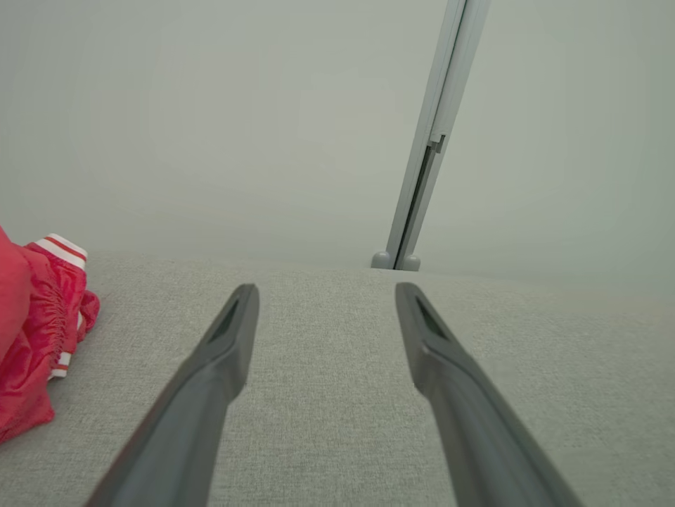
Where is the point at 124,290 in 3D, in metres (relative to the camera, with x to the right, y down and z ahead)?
(-0.207, 0.036, 0.330)

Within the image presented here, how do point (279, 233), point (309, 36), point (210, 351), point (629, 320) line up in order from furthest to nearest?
1. point (279, 233)
2. point (309, 36)
3. point (629, 320)
4. point (210, 351)

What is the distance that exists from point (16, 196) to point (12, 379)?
0.680 m

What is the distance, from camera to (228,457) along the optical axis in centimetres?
19.6

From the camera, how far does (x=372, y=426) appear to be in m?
0.229

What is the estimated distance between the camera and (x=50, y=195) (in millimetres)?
660

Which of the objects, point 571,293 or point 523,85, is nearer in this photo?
point 571,293

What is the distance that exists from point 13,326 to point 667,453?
1.479 feet

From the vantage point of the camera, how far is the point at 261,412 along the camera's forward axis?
0.740ft

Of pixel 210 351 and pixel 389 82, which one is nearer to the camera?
pixel 210 351

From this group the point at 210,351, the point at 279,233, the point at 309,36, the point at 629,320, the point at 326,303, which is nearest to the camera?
the point at 210,351

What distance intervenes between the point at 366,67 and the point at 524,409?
585 mm

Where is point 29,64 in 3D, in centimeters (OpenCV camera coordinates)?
(-51.7, -31.8, 56.1)

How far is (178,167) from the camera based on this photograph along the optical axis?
0.664 m

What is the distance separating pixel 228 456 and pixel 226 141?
581mm

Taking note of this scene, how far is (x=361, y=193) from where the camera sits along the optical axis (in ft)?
2.384

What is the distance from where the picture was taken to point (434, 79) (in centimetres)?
64.4

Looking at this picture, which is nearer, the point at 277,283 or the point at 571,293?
the point at 277,283

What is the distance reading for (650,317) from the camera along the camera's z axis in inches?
18.39

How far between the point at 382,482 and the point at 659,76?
910 millimetres

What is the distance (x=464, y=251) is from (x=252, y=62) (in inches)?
23.28

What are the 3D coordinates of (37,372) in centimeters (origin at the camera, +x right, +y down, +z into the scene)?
(-17.1, 6.8, 18.7)

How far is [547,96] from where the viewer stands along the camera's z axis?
0.668 m
